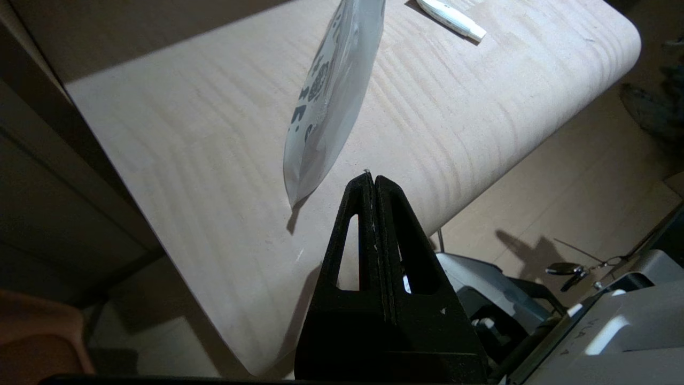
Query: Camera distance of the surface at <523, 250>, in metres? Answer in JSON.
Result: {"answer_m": 1.083}
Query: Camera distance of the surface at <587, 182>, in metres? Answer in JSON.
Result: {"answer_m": 1.218}
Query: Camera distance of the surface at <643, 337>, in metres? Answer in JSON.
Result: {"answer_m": 0.338}
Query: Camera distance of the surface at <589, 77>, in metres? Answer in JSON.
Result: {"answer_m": 0.309}
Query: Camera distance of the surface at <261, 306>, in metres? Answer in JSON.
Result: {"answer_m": 0.183}
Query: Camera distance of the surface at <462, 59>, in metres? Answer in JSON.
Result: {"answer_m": 0.285}
